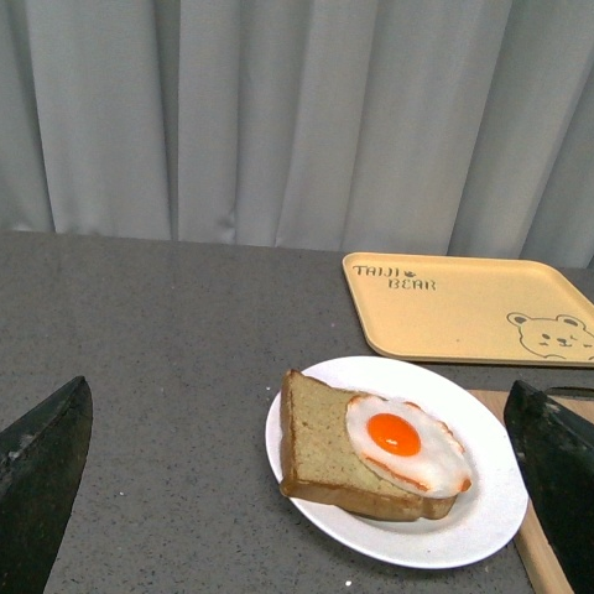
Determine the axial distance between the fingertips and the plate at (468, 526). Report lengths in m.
0.143 m
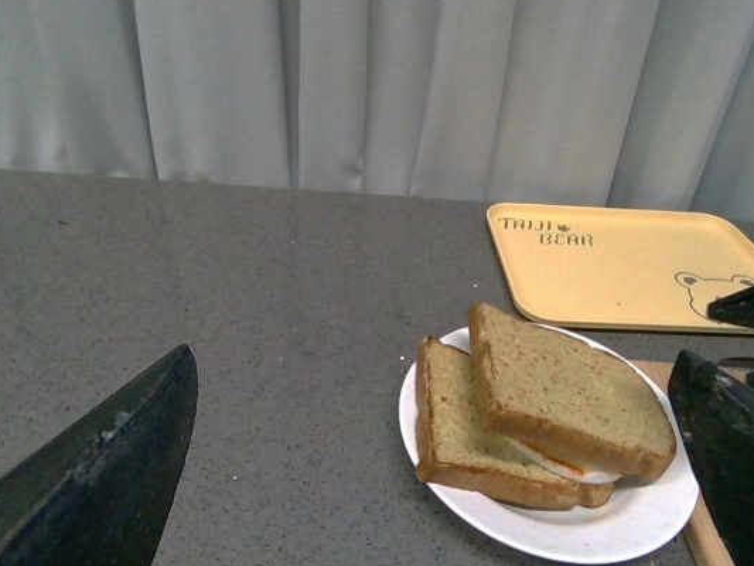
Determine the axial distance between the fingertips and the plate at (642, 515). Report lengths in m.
0.142 m
